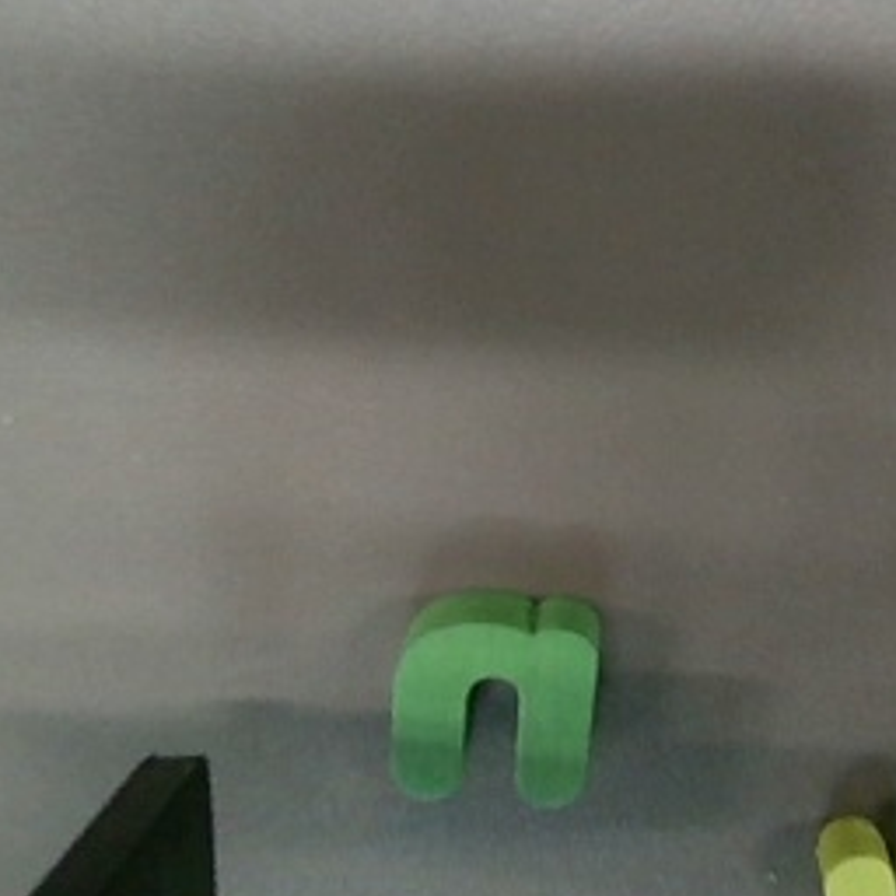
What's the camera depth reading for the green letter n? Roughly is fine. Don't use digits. One hundred fifty-five millimetres
